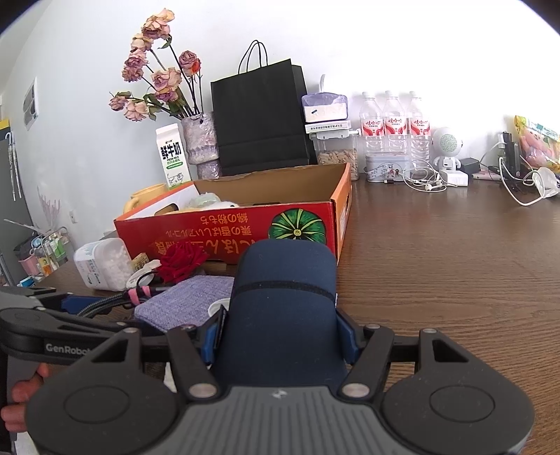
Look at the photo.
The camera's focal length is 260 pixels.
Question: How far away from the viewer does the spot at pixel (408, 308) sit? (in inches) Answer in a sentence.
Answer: The distance from the camera to the spot at pixel (408, 308) is 7.5 inches.

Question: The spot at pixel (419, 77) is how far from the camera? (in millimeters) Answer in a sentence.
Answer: The spot at pixel (419, 77) is at a depth of 499 millimeters.

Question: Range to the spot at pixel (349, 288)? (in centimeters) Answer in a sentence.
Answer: In camera coordinates, the spot at pixel (349, 288) has a depth of 22.9 centimeters.

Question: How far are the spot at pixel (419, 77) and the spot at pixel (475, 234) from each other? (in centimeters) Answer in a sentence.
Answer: distance from the spot at pixel (419, 77) to the spot at pixel (475, 234) is roughly 50.8 centimeters

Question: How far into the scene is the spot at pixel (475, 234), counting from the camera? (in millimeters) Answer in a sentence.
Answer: The camera sees the spot at pixel (475, 234) at a depth of 272 millimeters.

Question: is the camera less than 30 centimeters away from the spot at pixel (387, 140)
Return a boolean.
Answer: False

